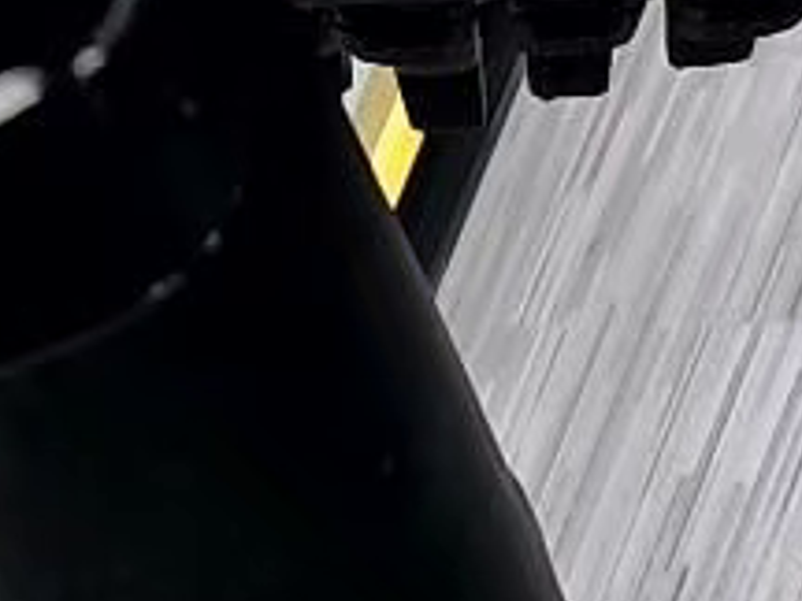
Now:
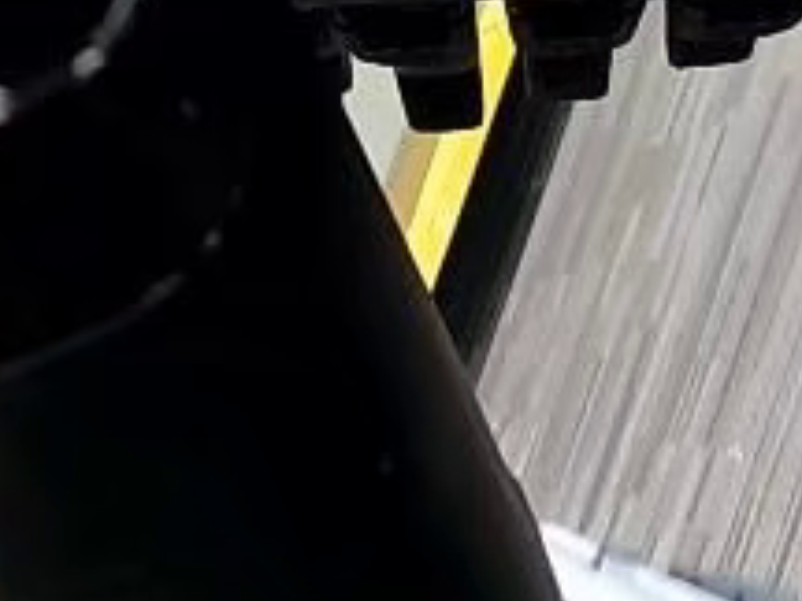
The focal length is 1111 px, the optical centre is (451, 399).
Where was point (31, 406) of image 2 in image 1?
on the gripper
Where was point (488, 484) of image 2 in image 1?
on the gripper
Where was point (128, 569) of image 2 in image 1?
on the gripper
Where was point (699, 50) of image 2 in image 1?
on the gripper
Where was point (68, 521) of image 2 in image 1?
on the gripper
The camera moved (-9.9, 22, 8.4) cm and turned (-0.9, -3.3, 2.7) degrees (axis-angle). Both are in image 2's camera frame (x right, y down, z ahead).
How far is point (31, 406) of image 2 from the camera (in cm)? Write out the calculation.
Same point in image 1: it moves with the camera, so can't triangulate
Depth ≈ 6.0 cm
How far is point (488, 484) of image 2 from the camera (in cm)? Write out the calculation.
Same point in image 1: it moves with the camera, so can't triangulate
Depth ≈ 7.8 cm
